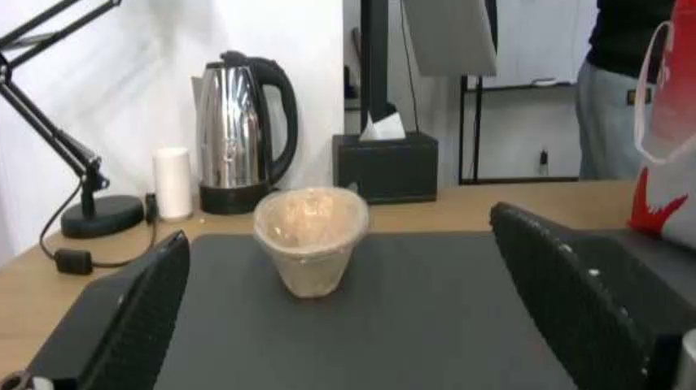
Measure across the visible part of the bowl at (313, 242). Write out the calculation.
Real size ≈ 10.9 cm
Edge pixels: (260, 242), (357, 242)
Size in pixels = 357 − 260 = 97 px
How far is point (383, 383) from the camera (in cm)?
33.9
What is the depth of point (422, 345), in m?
0.385
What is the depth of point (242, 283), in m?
0.513
